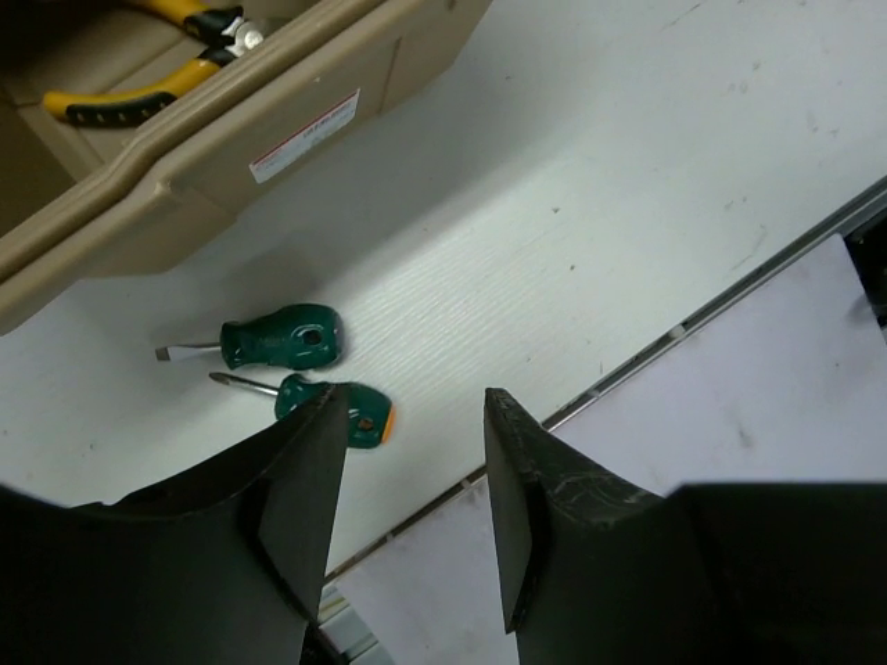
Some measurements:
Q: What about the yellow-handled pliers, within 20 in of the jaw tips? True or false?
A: true
